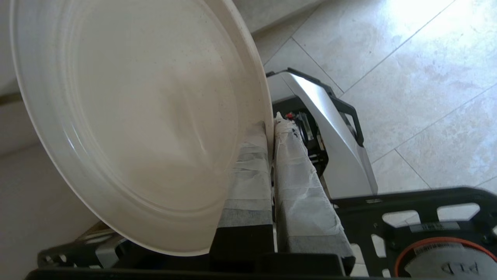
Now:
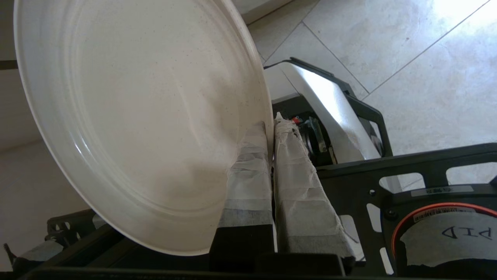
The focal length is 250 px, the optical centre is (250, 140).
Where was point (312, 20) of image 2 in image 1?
[299, 36]
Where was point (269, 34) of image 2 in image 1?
[264, 46]
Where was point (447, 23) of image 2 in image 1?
[396, 42]
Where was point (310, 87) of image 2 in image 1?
[303, 90]
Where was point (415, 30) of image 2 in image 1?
[375, 46]
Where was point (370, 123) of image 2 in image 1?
[345, 115]
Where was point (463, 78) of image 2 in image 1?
[409, 81]
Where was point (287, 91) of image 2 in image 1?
[286, 94]
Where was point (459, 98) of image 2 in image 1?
[406, 95]
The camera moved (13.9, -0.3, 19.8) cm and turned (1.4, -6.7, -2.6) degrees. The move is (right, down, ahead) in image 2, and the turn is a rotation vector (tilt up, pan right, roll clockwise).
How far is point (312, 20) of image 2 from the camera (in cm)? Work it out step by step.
In image 1: (299, 36)
Lens distortion: small
Corrected for the turn = (299, 36) rotated by (-1.4, 6.7, 2.6) degrees = (334, 43)
Parallax in y = 43 − 20 = 23 px
Pixels from centre = 43 − 140 = -97 px
Depth = (focal length × move down − pixels from centre × move ahead) / parallax = (250 × (-0.3) − (-97) × 19.8) / 23 = (-75 − (-1920.6)) / 23 = 1845.6 / 23 = 80.2 cm
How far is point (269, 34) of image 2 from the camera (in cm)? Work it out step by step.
In image 1: (264, 46)
Lens distortion: small
Corrected for the turn = (264, 46) rotated by (-1.4, 6.7, 2.6) degrees = (298, 53)
Parallax in x = 298 − 269 = 29 px
Pixels from centre = 298 − 250 = 48 px
Depth = (focal length × move right − pixels from centre × move ahead) / parallax = (250 × 13.9 − 48 × 19.8) / 29 = (3475 − 950.4) / 29 = 2524.6 / 29 = 87.1 cm
